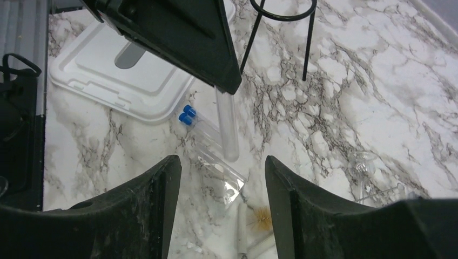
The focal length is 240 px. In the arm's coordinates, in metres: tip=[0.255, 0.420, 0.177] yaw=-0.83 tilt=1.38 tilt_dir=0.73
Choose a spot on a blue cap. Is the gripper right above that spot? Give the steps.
Blue cap: pixel (188, 109)
Spot straight below the gripper: (220, 208)
Error right in the picture ~ -0.048 m
Error up in the picture ~ 0.134 m
Picture right, in the arm's axes = (cos(yaw), sin(yaw)) = (cos(-0.83), sin(-0.83)) = (0.675, -0.738)
Picture up, in the arm's axes = (-sin(yaw), cos(yaw)) = (0.738, 0.675)
Move = error right * picture right + error up * picture up = -0.048 * (0.675, -0.738) + 0.134 * (0.738, 0.675) = (0.066, 0.126) m
New position = tip + move = (0.255, 0.420) + (0.066, 0.126) = (0.321, 0.546) m
Length of the move = sqrt(0.066**2 + 0.126**2) = 0.142 m
Lined up (within 0.02 m)? 0.142 >= 0.02, so no
